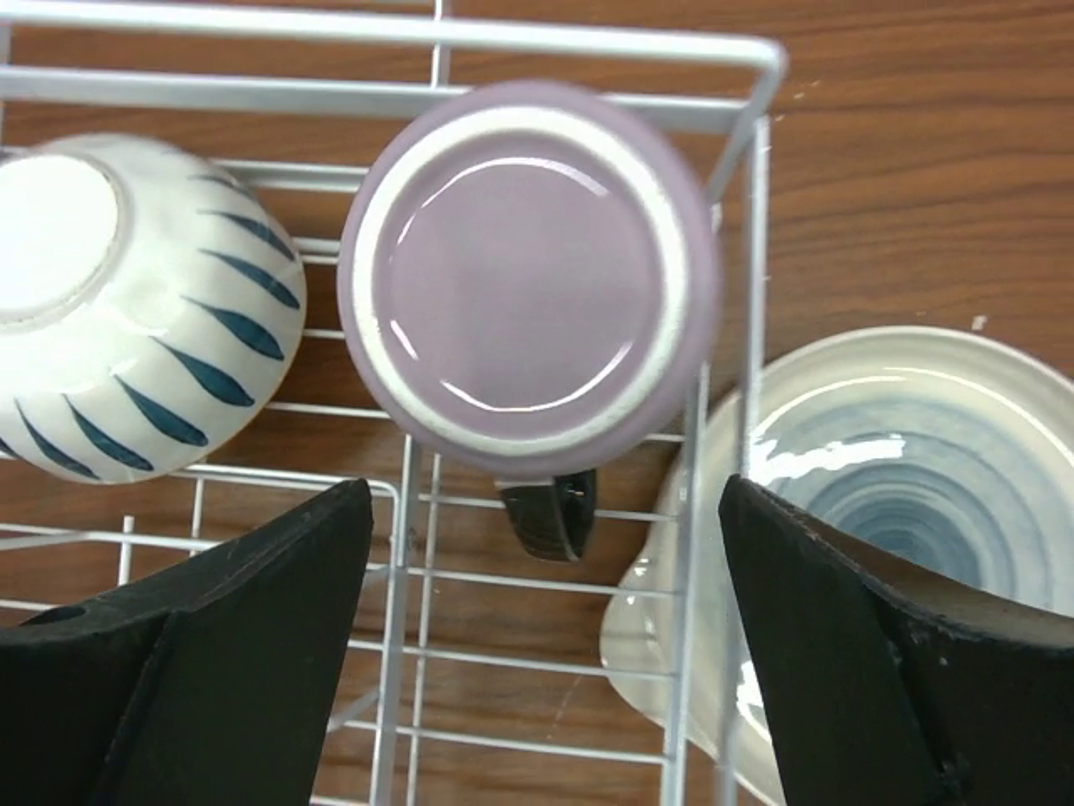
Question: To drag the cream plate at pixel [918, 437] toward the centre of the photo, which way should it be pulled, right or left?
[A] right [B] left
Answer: [B]

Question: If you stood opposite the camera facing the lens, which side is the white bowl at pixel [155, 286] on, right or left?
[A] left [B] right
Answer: [B]

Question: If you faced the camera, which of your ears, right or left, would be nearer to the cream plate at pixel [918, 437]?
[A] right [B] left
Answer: [B]

